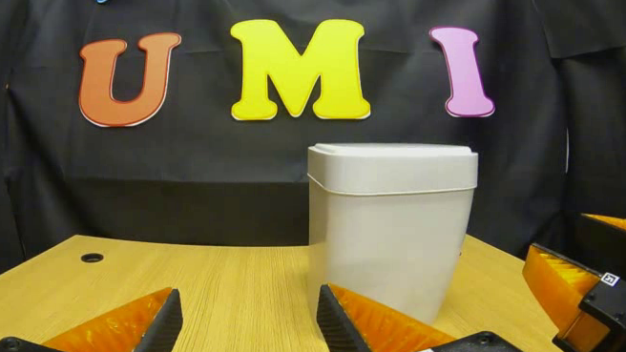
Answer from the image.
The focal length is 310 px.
Would you say the spot at (136,115) is behind the spot at (490,278), depth-wise, from the camera's view? (Y/N) Y.
Would you say the spot at (428,194) is behind the spot at (133,86), depth-wise, from the camera's view? (Y/N) N.
Would you say the spot at (298,279) is behind the spot at (478,121), depth-wise, from the camera's view? (Y/N) N.
what is distance between the spot at (490,278) and the spot at (136,115) My estimate is 86.4 cm.
Tell me the distance from the camera to the spot at (437,1). Roughly 71.8 cm from the viewpoint.
The spot at (478,121) from the spot at (298,279), distance? Roughly 65.8 cm in a straight line.
